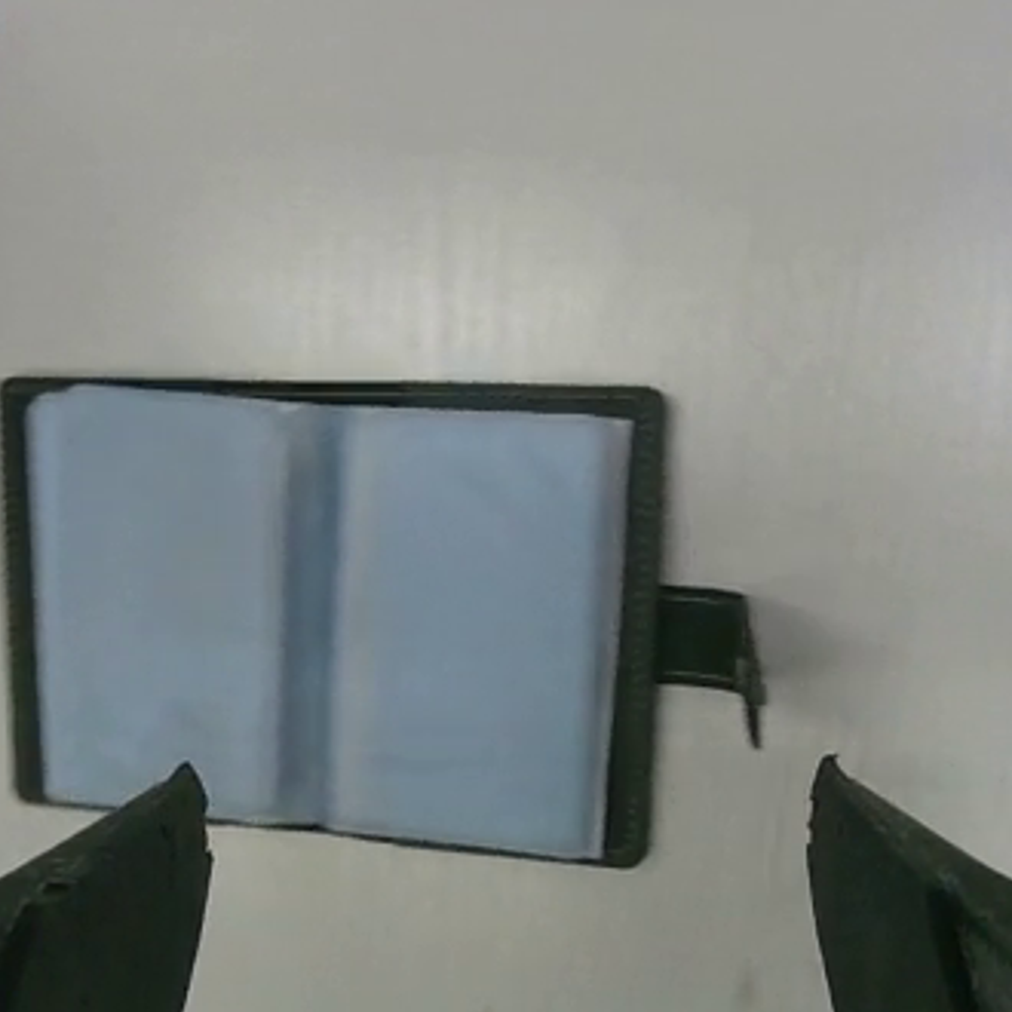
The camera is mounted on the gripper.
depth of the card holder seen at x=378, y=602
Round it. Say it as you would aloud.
twenty-seven centimetres
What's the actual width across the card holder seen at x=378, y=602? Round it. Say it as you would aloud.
ten centimetres
